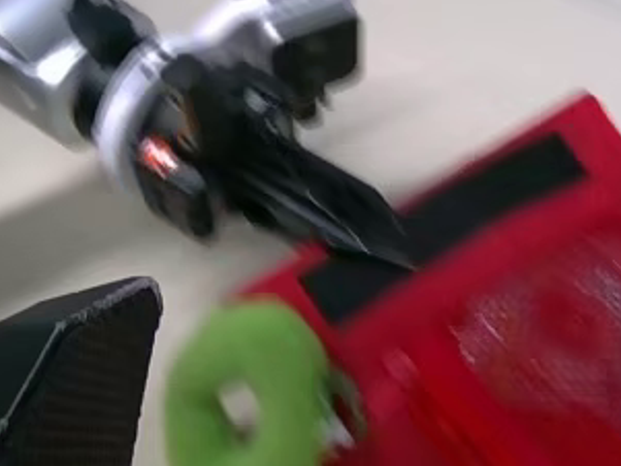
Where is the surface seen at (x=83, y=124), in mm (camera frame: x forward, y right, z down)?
(309, -85, -41)

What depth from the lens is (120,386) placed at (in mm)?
87

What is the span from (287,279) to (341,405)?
0.045 m

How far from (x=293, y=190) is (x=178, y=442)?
88 mm

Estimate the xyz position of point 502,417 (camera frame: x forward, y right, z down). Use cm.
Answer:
(23.0, 5.6, 5.3)

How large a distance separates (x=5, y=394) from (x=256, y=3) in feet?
0.836

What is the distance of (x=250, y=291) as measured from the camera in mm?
258

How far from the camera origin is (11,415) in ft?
0.213

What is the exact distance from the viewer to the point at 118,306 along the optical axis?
87 millimetres

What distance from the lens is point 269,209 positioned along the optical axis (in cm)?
27.6

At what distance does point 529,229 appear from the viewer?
260mm

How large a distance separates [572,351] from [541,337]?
0.034ft

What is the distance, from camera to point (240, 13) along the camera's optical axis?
0.987 feet

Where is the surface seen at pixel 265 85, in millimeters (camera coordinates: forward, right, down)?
(285, -16, -51)

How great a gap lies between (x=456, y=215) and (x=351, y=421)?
7.6 centimetres

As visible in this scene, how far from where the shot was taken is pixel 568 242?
259mm

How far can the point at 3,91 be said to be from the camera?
32.7cm

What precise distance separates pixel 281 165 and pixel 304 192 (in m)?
0.013
